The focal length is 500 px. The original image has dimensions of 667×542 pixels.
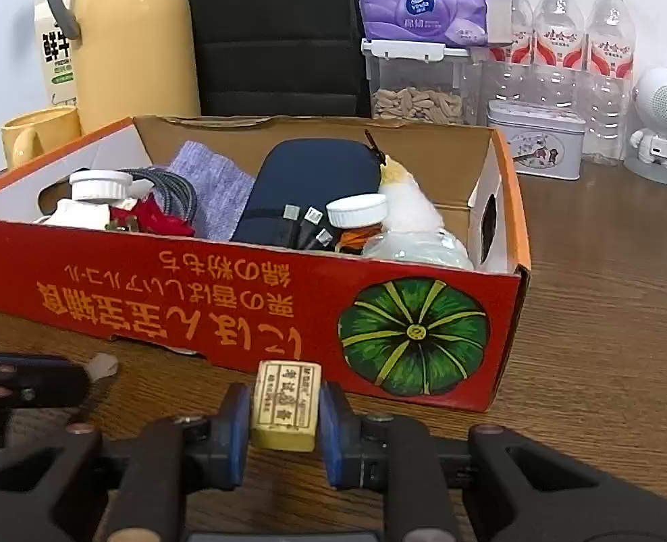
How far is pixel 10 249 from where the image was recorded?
0.767 feet

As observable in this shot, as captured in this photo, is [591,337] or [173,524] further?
[591,337]

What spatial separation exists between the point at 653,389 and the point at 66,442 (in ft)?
0.834

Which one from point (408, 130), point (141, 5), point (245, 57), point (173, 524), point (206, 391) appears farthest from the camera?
point (245, 57)

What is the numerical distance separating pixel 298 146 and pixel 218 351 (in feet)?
0.444

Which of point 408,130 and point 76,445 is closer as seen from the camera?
point 76,445

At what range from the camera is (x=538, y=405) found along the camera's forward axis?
0.211 meters

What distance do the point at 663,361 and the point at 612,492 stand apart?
8.69 inches

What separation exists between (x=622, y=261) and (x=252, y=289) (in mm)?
283

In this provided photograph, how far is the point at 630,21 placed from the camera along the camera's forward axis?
456 mm

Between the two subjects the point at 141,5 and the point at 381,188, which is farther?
the point at 141,5

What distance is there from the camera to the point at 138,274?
21.5cm

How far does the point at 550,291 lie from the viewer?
29.6 centimetres

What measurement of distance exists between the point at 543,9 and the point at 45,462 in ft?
2.047

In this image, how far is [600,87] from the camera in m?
0.496

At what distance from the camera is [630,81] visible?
481mm

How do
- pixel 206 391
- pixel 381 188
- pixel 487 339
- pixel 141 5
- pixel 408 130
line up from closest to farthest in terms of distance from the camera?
pixel 487 339, pixel 206 391, pixel 381 188, pixel 408 130, pixel 141 5

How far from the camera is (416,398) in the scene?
0.210m

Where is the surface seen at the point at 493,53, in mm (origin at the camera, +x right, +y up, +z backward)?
(186, 244, -512)

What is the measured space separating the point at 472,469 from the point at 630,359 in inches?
7.97

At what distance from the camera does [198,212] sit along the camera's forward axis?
317 millimetres

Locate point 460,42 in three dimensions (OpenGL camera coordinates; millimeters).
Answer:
(125, 218, -437)

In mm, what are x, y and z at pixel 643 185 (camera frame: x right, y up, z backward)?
(354, 95, -485)
